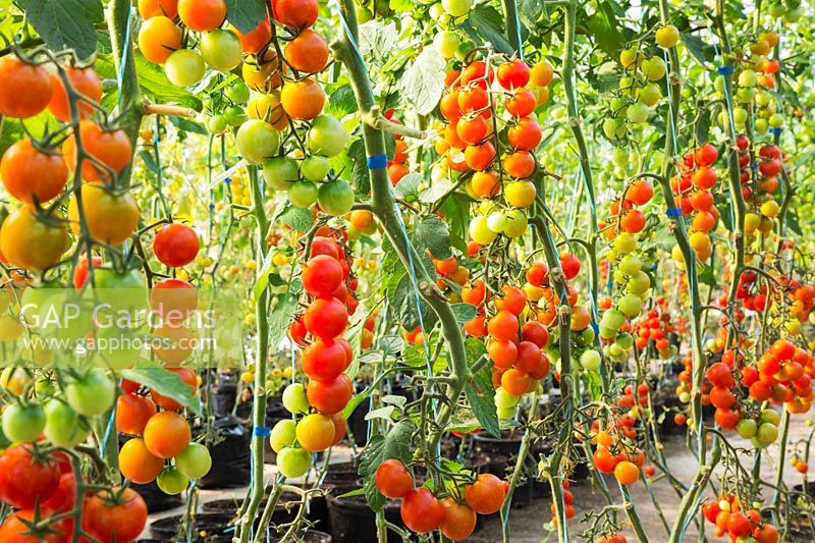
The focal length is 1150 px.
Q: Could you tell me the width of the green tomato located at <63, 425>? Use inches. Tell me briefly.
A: Roughly 1.1 inches.
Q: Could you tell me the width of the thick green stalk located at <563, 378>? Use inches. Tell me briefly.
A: Roughly 0.5 inches.
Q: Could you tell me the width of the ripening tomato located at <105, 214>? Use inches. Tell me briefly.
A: Roughly 1.5 inches.
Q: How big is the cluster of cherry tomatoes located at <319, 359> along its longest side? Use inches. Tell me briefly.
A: 7.2 inches.
